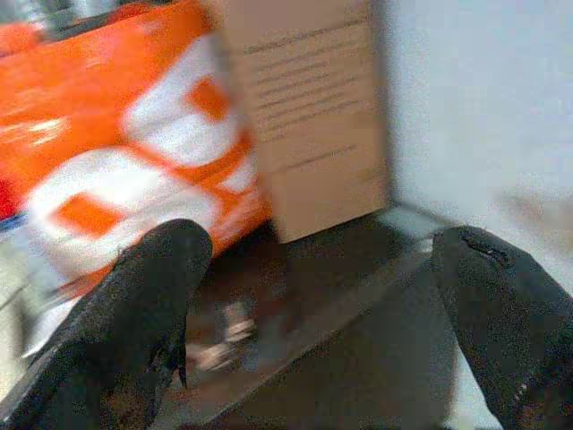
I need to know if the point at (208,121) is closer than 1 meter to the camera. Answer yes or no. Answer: Yes.
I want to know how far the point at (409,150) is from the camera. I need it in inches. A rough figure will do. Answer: 21 inches.
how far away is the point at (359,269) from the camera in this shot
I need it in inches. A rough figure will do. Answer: 19 inches.
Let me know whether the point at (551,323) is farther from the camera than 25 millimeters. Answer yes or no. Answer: Yes.
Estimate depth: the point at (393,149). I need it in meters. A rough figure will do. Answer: 0.56 meters.
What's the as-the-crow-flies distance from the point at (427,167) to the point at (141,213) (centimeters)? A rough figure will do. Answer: 40 centimeters.
